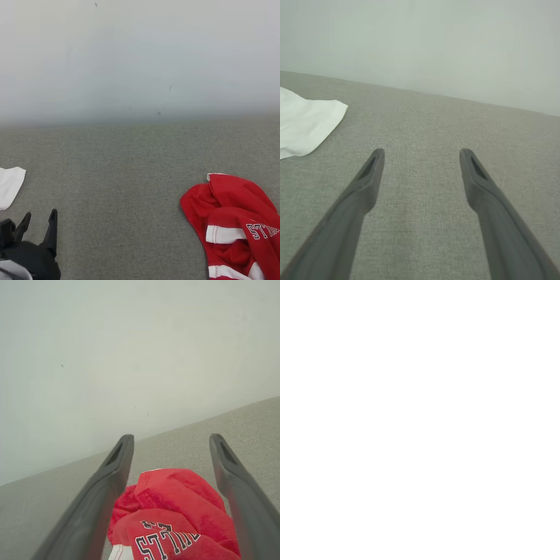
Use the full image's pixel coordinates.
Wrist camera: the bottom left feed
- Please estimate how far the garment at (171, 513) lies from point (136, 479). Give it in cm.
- About 16.8 cm.
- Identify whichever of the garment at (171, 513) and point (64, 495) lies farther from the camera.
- That would be point (64, 495).
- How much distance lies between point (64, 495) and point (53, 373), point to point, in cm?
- Close to 37.5 cm.
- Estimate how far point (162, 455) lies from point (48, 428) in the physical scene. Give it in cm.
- Straight line: 47.1 cm.
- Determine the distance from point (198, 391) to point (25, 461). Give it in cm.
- Estimated: 68.6 cm.
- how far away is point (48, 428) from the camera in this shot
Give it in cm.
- Somewhere near 71.6 cm.
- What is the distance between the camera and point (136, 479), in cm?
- That's 37.1 cm.
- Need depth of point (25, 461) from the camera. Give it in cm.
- Close to 78.8 cm.
